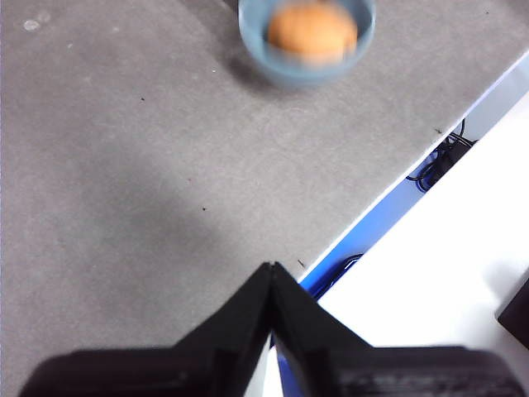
Q: Lateral offset, tool tip to the bowl @ (307,41), in millimetres? Answer in a sentence.
A: The left-right offset of the bowl @ (307,41) with respect to the end effector is 35 mm right.
Q: How far forward must the end effector still travel before its fingertips draw even with the bowl @ (307,41), in millimetres? Answer in a sentence.
A: Counting only the direction the gripper points, the bowl @ (307,41) is ahead of the jaw tips by 297 mm.
